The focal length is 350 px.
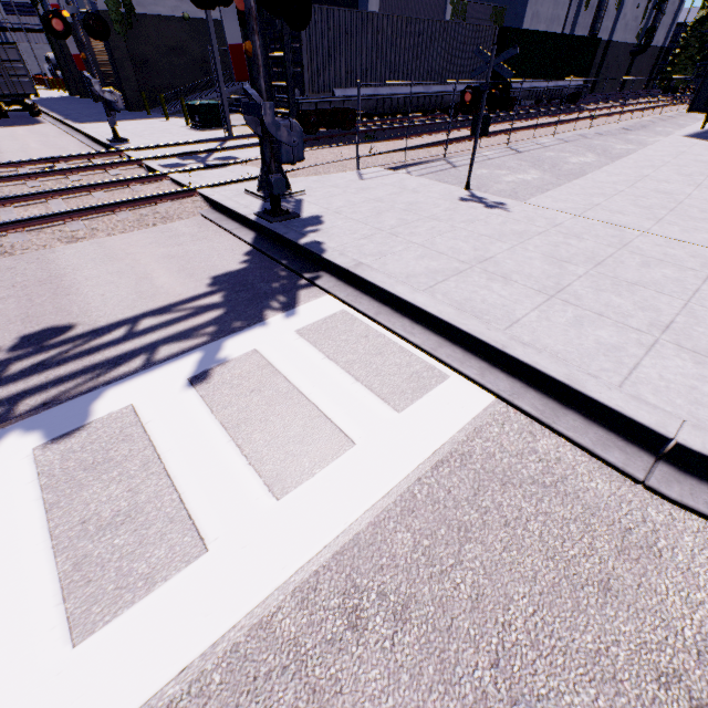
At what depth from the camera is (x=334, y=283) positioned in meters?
5.48

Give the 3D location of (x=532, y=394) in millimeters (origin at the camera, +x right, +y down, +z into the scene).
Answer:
(1841, 416, 3648)

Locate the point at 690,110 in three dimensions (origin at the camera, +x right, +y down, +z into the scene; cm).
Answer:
(1516, -1098, 1593)

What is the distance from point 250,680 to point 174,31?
1330 inches

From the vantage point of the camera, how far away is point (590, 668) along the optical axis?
204 centimetres

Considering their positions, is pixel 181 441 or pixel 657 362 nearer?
pixel 181 441

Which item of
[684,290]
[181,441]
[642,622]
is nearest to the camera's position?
[642,622]

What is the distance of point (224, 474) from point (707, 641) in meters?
3.42

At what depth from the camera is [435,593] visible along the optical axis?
7.63 feet

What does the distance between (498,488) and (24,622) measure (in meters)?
3.35

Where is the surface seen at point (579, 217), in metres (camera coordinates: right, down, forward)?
(4.70, -2.85, 7.39)

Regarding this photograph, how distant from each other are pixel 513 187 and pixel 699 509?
1024cm

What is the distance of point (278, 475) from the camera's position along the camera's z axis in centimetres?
299

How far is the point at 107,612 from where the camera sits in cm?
223

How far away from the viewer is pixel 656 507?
2789 millimetres

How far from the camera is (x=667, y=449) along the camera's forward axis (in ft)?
9.95

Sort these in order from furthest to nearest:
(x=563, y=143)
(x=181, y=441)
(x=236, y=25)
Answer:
(x=563, y=143) > (x=236, y=25) > (x=181, y=441)

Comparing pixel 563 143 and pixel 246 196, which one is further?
pixel 563 143

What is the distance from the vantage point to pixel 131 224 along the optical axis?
7.55 meters

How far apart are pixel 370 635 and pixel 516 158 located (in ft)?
50.1

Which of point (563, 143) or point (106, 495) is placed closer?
point (106, 495)

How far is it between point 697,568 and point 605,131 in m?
25.0

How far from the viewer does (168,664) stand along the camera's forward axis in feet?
6.70
